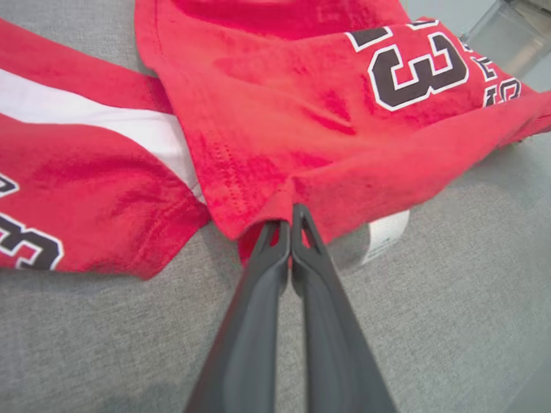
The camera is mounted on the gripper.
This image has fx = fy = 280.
What's the distance from my viewpoint to the spot at <545, 190> in centimetres?
30.5 centimetres, roughly.
Report the depth value at the label at <387, 233>. I need it in centimetres.
14.1 centimetres from the camera.
What's the camera depth reading for the shorts at <26, 171> in centimetres?
It's about 10.2 centimetres away.
Is the spot at <430, 268> at less than 10 centimetres from the camera?
no
